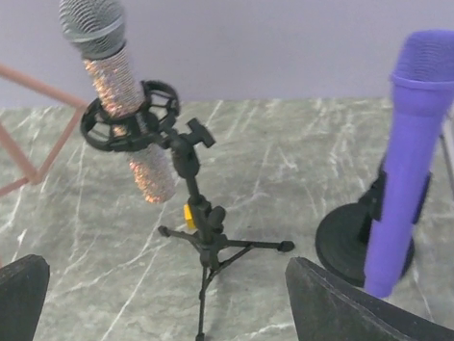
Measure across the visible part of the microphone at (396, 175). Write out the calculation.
Real size ≈ 21.6 cm
Edges: (364, 273), (444, 30)
Apparent size = √((444 − 364)² + (273 − 30)²) = 256 px
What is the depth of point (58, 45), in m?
0.70
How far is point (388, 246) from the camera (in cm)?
36.5
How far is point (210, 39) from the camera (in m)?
0.64
